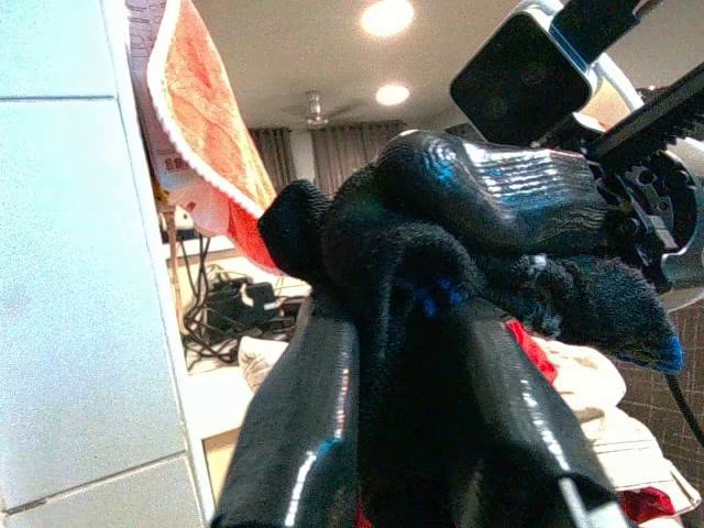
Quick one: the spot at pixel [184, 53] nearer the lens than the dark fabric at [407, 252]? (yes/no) No
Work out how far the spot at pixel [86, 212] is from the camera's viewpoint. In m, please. It's roughly 0.330 m from the lens.
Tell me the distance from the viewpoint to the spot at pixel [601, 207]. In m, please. Approximately 0.113 m.
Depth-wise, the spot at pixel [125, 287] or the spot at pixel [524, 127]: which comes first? The spot at pixel [524, 127].
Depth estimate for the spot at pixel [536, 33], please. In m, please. Roughly 0.150 m.
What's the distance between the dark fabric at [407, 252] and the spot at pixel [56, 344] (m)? approx 0.339 m
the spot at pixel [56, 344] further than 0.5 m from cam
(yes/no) No
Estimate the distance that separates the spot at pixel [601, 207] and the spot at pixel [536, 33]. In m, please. 0.073 m or so.
